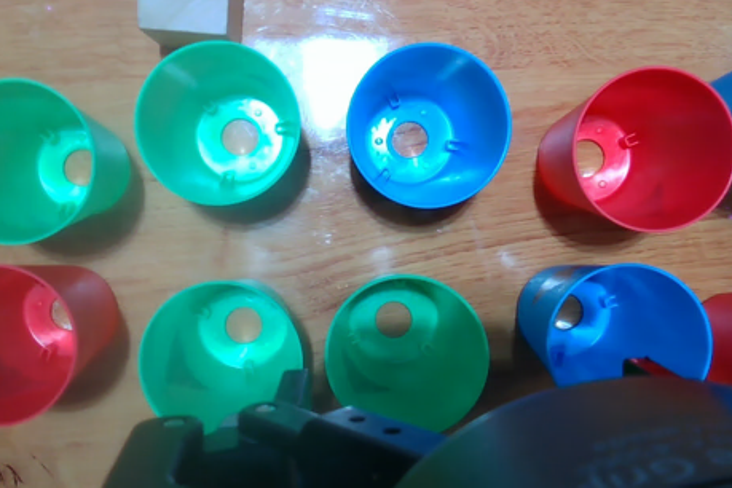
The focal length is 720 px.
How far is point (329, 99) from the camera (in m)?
0.426
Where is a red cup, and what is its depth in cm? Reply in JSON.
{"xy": [18, 322], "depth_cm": 41.4}
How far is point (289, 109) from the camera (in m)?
0.378
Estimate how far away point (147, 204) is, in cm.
42.8
